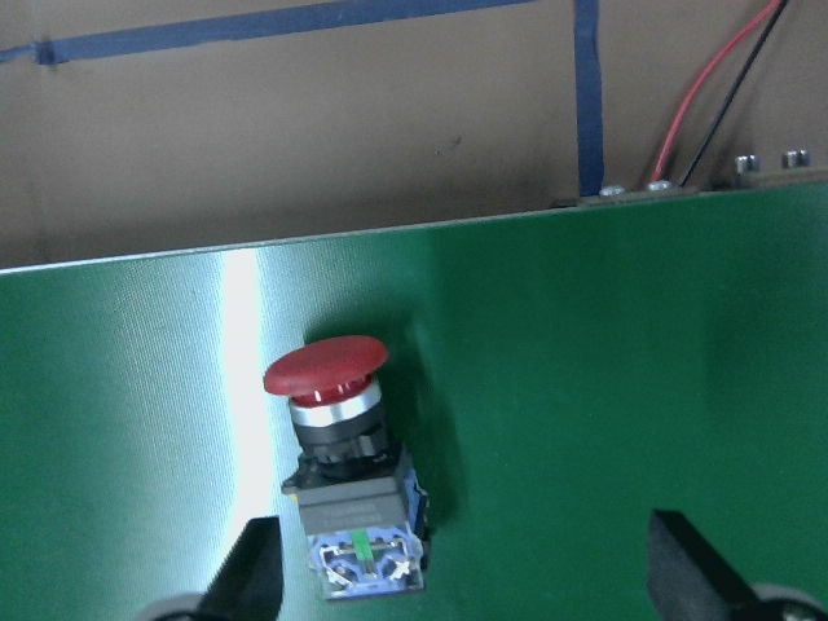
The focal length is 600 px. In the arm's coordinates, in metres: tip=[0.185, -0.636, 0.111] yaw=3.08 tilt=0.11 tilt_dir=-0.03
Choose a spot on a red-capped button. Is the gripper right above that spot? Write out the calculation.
Red-capped button: at (326, 371)
Spot straight below the gripper: (466, 463)
Offset right in the image ≈ -0.039 m
Offset up in the image ≈ 0.040 m
Image right, in the arm's axes = (cos(yaw), sin(yaw)) = (cos(3.08), sin(3.08)) = (-0.998, 0.062)
Image up, in the arm's axes = (-sin(yaw), cos(yaw)) = (-0.062, -0.998)
Move = offset right · image right + offset up · image up = -0.039 · (-0.998, 0.062) + 0.040 · (-0.062, -0.998) = (0.036, -0.042) m
Goal = tip + move = (0.185, -0.636) + (0.036, -0.042) = (0.221, -0.678) m
Distance to move = √(0.036² + (-0.042)²) = 0.055 m
Lined up (within 0.02 m)? 0.055 ≥ 0.02, so no
